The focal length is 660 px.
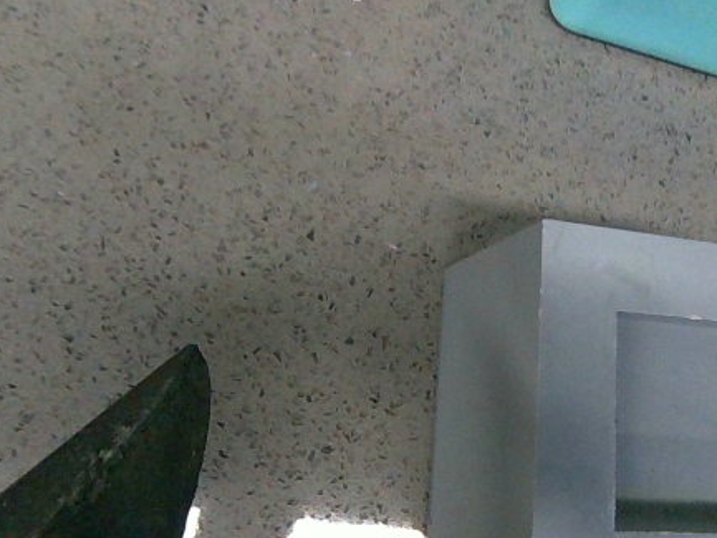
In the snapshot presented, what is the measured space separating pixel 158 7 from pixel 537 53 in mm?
140

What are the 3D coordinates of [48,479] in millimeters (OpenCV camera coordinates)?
(-33, 23, 75)

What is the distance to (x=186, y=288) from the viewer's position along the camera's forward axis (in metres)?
0.21

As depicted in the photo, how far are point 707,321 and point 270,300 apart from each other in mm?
130

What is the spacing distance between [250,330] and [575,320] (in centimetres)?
10.7

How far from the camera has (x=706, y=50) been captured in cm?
24.2

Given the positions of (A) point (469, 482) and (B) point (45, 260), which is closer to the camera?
(A) point (469, 482)

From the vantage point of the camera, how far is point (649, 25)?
23.4 centimetres

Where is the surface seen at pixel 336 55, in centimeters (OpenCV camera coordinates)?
(-0.8, -7.7, 23.6)

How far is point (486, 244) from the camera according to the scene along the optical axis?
0.770ft

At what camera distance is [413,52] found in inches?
9.51

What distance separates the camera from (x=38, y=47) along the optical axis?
21.8cm

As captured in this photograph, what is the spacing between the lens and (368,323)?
22.3cm

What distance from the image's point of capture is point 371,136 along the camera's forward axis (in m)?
0.23

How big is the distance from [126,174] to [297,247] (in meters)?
0.06

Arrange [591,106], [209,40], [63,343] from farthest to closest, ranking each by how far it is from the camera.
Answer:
[591,106]
[209,40]
[63,343]

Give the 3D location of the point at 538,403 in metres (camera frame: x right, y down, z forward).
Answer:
(0.040, 0.030, 0.145)

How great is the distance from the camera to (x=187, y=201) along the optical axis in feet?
0.72

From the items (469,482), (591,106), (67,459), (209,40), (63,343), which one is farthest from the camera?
(591,106)

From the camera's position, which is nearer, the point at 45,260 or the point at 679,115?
the point at 45,260

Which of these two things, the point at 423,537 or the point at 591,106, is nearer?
the point at 423,537

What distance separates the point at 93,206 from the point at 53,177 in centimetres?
1.5

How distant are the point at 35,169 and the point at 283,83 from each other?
83 millimetres
